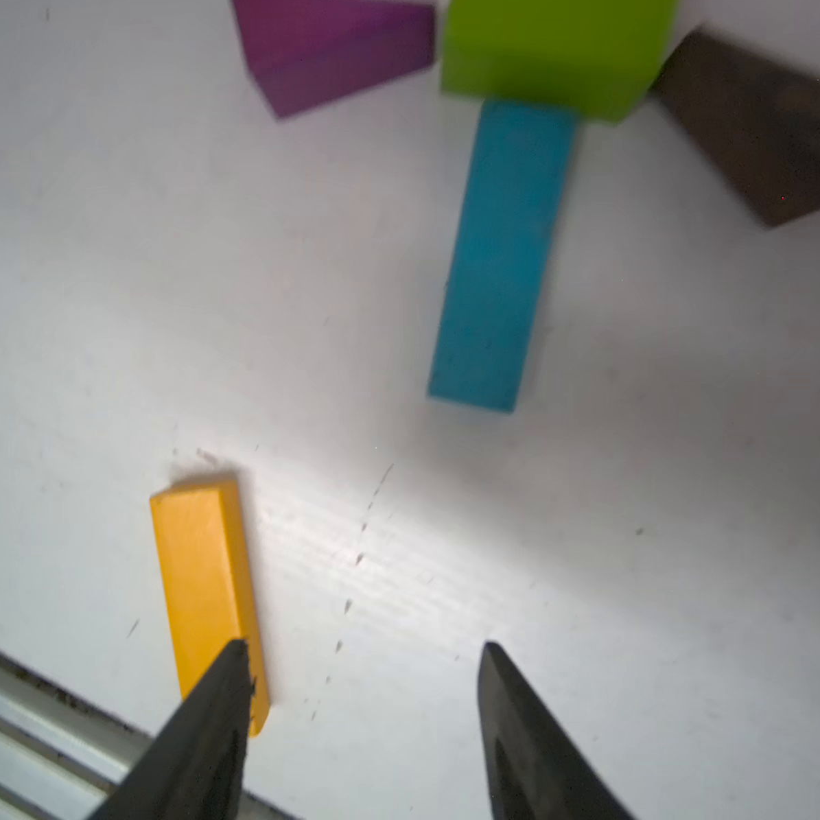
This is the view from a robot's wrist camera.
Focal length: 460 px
Prompt: Does reaching the yellow bar at x=195, y=512 mean moving the hand left or right?
Response: left

Prompt: Looking at the gripper, is the green brick off to its left or its right?
Response: right

Prompt: Along the line the hand is pointing, how far ahead of the fingertips does the green brick lie? In cm, please.
Response: 9.7 centimetres

Prompt: What advance is still needed to bring the fingertips level with the yellow bar at x=195, y=512? In cm, please.
Response: 7.2 centimetres

Prompt: wrist view, fingers at the blue bar at x=525, y=135, up or down?
Response: up

Prompt: What is the forward (approach-axis) distance from the jaw tips to the blue bar at x=525, y=135? In cm, please.
Response: 10.5 centimetres

